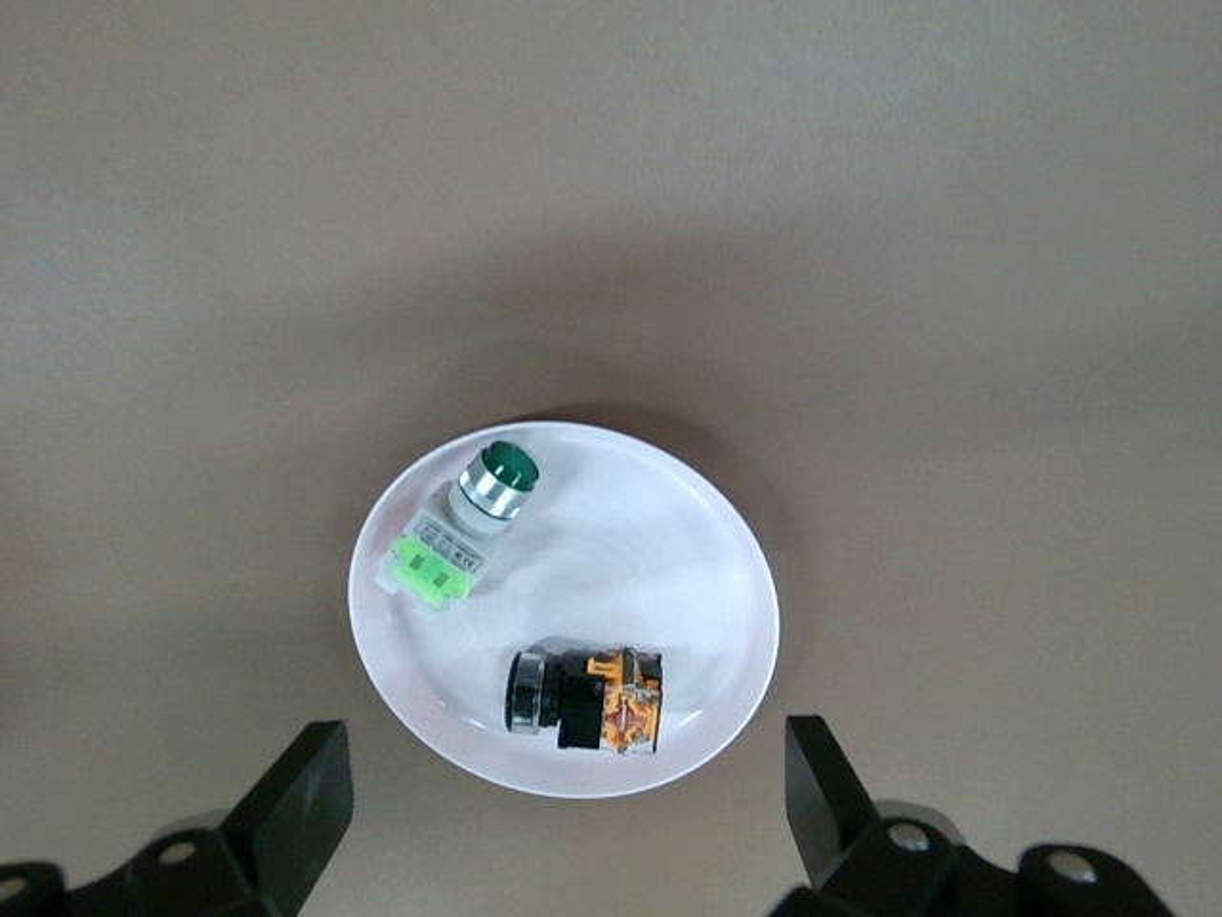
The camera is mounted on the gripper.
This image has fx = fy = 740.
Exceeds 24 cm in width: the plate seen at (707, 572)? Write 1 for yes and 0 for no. 0
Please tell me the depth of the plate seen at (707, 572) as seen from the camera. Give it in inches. 12.4 in
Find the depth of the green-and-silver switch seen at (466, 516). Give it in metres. 0.289 m
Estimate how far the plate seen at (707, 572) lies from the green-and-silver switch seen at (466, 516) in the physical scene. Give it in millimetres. 104 mm
